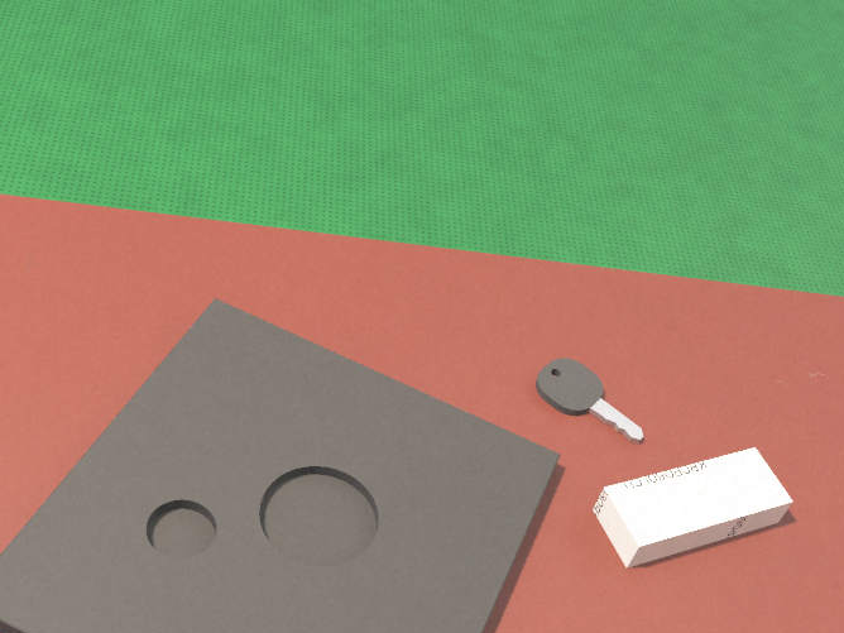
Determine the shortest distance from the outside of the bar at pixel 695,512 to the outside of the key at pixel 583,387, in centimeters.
2
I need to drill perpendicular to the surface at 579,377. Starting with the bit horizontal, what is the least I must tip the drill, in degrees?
90
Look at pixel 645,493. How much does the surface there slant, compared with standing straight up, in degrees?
90
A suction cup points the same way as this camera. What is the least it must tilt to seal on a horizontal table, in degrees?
45
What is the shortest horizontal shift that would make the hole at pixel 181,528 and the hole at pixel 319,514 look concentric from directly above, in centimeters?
5
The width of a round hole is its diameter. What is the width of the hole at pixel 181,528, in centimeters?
2
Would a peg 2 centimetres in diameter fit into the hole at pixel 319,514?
yes
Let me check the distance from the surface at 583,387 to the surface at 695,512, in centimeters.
7
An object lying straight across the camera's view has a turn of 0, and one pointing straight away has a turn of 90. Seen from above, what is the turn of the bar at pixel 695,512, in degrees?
23
